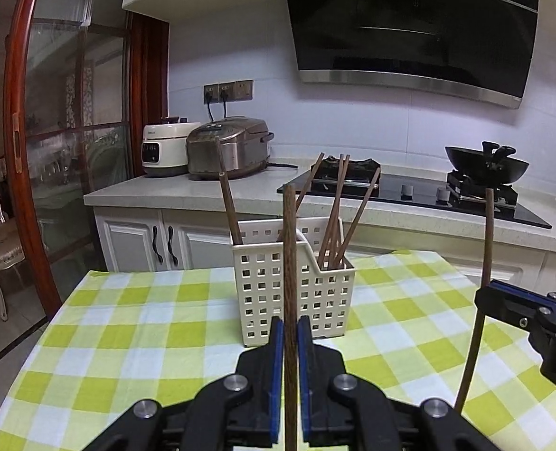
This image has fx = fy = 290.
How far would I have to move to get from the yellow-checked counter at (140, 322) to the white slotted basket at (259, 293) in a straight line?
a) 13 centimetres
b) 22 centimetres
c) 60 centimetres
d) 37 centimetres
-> b
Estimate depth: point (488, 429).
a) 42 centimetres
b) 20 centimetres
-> b
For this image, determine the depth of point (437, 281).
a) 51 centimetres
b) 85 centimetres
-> a
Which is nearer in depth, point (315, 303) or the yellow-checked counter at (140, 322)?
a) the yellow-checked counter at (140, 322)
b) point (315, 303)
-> b
